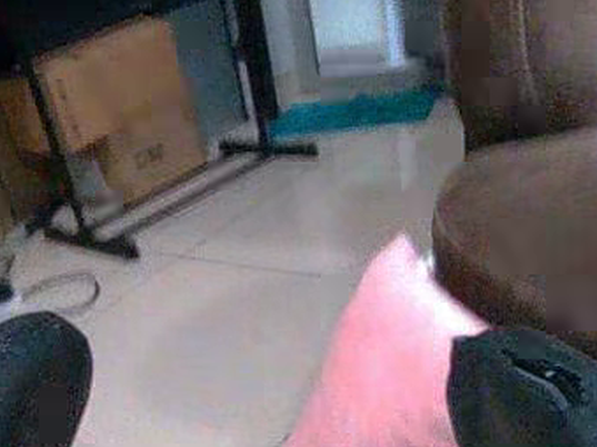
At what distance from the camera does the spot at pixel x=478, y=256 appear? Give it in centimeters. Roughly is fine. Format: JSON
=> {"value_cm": 59}
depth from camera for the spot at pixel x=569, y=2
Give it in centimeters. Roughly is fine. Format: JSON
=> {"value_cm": 70}
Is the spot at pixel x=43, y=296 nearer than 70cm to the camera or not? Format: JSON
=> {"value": false}
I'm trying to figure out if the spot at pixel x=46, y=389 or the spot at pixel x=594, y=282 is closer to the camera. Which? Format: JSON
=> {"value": "spot at pixel x=46, y=389"}
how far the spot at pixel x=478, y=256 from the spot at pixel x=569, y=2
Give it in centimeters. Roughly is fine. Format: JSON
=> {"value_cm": 27}
